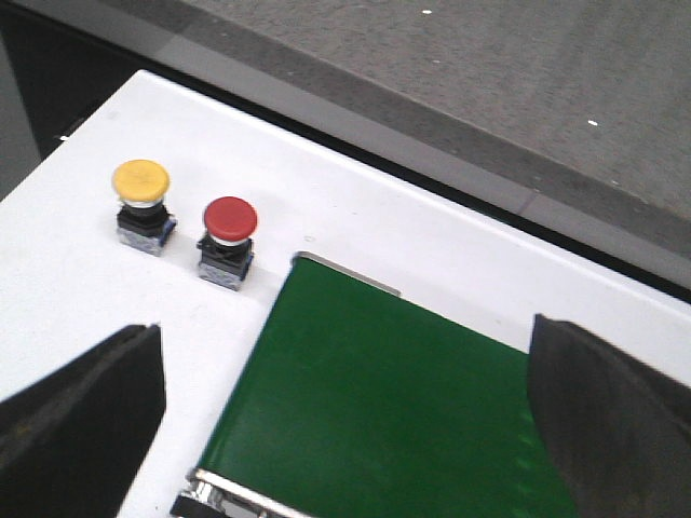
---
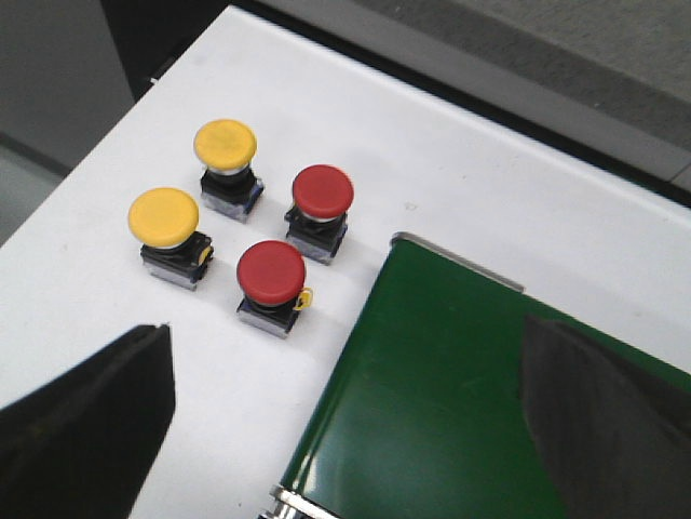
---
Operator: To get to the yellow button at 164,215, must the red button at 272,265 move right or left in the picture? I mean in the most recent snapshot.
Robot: left
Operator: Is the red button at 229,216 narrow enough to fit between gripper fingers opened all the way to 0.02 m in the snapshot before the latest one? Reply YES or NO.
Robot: NO
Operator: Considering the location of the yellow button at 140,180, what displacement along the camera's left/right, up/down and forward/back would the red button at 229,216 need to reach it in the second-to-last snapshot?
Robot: left: 0.062 m, up: 0.025 m and forward: 0.001 m
